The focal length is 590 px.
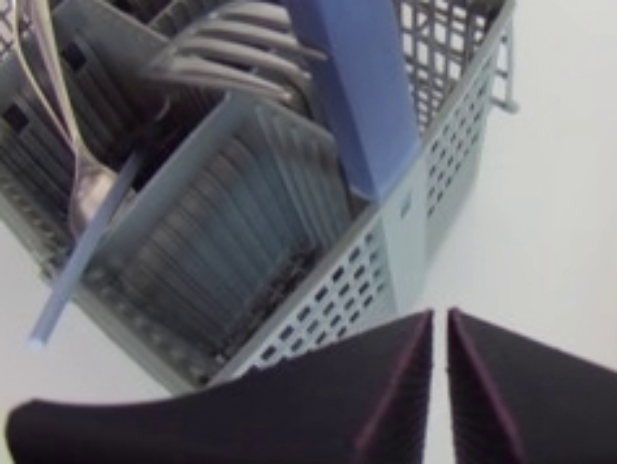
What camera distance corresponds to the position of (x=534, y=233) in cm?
25.5

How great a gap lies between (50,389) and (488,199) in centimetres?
23.4

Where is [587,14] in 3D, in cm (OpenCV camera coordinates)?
(16.0, -12.8, 30.2)

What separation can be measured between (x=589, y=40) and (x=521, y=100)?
0.206 feet

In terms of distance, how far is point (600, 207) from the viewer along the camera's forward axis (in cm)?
25.3

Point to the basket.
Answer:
(199, 225)

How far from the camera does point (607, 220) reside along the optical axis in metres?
0.250

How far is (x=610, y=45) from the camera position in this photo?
290 millimetres

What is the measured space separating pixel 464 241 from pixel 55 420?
9.12 inches

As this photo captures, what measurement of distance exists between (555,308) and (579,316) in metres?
0.011

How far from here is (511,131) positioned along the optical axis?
278mm

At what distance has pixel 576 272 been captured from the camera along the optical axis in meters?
0.243

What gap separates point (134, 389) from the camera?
260mm

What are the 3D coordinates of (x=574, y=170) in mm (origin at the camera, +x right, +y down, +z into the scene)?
(127, -29, 264)

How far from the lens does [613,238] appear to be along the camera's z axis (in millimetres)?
246
